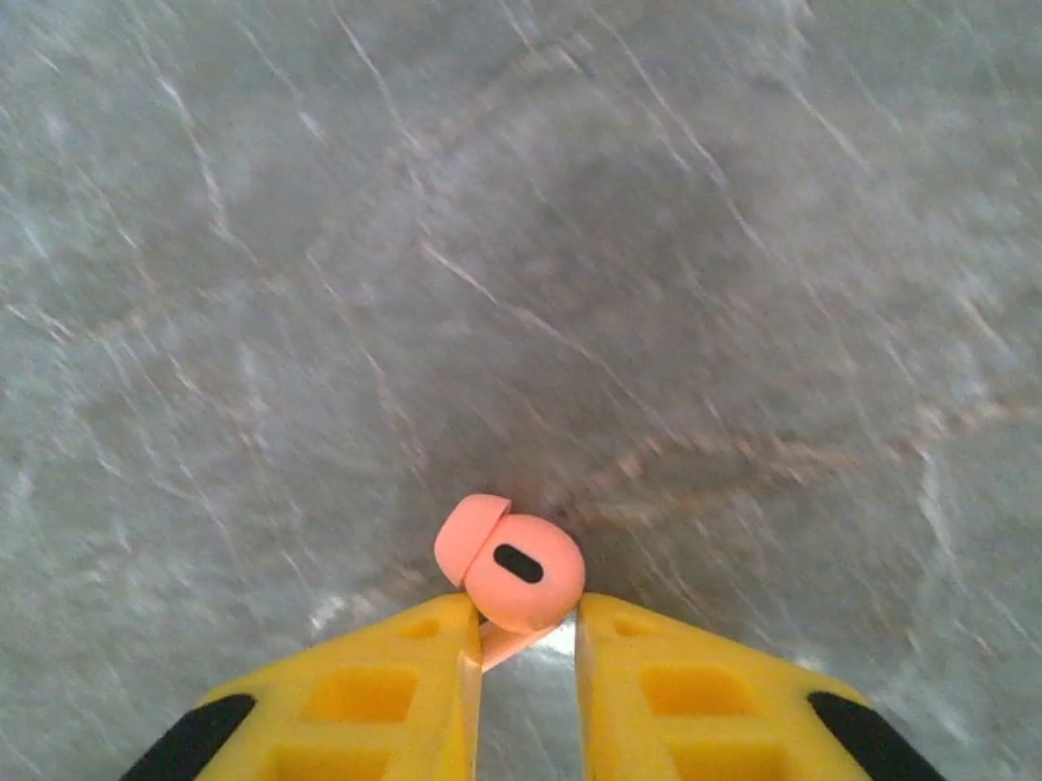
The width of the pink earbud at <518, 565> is 16 mm.
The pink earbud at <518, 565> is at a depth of 88 mm.
